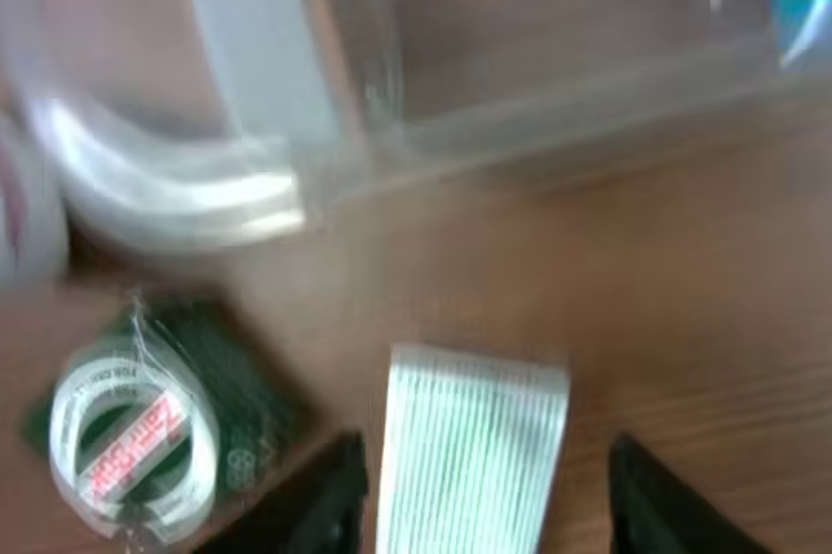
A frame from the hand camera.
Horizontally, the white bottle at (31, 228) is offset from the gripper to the left.
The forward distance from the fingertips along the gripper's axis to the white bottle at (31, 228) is 91 millimeters.
